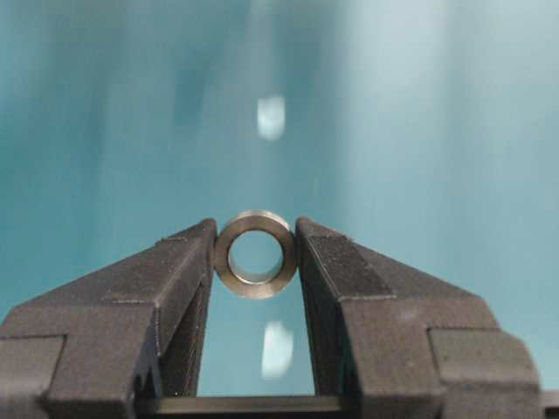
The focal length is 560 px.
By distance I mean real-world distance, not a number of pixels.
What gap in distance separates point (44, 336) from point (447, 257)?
18.6 centimetres

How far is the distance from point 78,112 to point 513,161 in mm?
187

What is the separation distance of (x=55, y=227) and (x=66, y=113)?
4.9 cm

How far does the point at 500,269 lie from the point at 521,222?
0.073 feet

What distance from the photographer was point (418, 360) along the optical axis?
70 mm

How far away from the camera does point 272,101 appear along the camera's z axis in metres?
0.24

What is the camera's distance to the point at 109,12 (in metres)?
0.25

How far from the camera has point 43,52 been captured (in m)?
0.24

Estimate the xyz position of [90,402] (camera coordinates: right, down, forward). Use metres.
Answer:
(-0.021, 0.023, 0.066)

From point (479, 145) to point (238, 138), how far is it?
4.10 inches

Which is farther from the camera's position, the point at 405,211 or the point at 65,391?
the point at 405,211

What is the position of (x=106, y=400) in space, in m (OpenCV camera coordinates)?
(-0.019, 0.023, 0.066)

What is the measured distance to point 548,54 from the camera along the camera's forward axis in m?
0.25

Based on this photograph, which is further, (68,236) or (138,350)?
(68,236)

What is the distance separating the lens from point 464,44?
0.811 ft

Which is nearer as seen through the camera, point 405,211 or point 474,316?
point 474,316

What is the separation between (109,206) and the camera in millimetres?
230

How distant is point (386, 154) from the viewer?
0.778 feet

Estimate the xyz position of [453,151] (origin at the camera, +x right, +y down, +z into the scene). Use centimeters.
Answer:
(7.9, -2.3, 23.8)

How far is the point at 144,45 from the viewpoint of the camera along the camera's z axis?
0.796 ft
